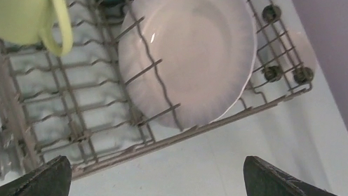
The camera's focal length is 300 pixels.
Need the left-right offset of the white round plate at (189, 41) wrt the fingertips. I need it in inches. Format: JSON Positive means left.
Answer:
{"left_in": -1.5}
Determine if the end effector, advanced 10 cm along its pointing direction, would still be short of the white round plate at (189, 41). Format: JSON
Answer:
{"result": true}
